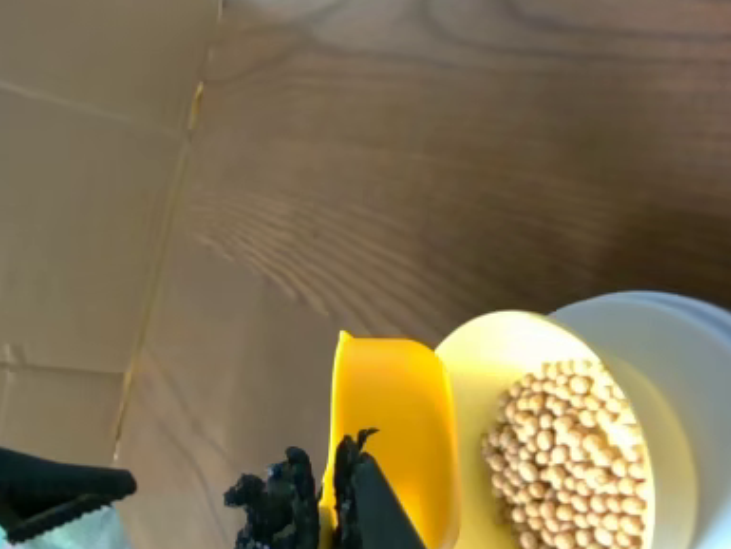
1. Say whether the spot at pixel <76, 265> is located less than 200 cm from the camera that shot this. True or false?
true
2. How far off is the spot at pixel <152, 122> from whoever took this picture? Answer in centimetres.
The depth is 87.7 cm.
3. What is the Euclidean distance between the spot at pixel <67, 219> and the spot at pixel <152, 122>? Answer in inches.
approx 7.3 in
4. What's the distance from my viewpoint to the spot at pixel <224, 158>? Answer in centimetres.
Approximately 77.4 cm.
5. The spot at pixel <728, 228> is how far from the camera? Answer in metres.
The spot at pixel <728, 228> sits about 0.267 m away.
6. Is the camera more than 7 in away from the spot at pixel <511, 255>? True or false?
true
